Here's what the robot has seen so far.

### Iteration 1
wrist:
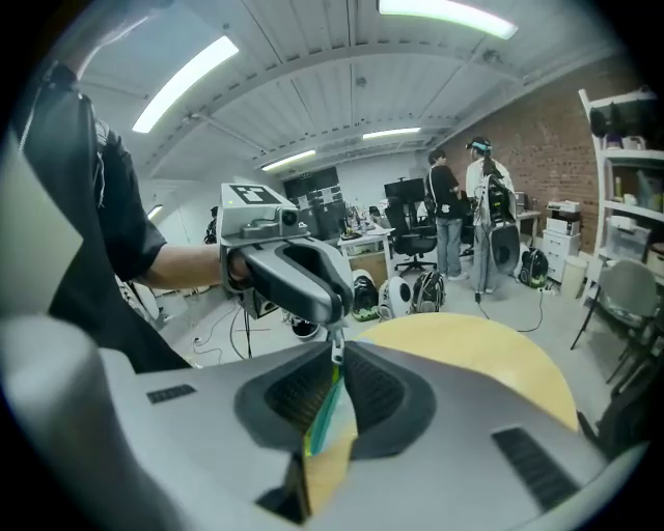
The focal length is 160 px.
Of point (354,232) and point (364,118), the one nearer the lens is point (354,232).

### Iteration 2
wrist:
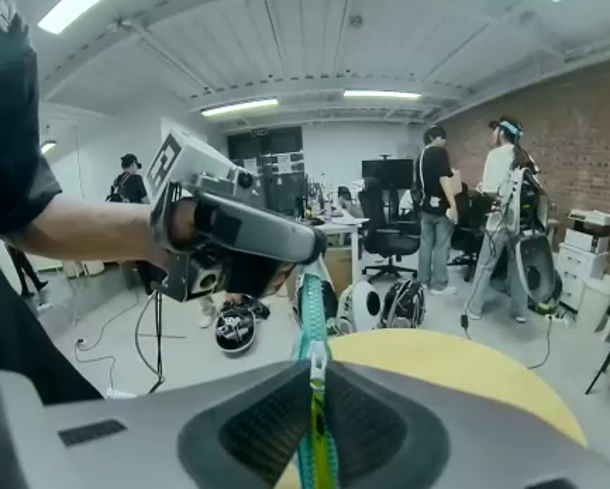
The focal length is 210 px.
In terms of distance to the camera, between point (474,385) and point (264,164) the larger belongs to point (264,164).
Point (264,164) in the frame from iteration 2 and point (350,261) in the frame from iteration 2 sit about 3.94 metres from each other.
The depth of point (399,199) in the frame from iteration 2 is 4.54 metres.
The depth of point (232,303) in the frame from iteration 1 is 2.84 metres.
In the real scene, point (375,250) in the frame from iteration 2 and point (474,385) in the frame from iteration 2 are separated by 1.98 metres, point to point.
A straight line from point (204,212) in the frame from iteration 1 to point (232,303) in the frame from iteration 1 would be 2.07 metres long.
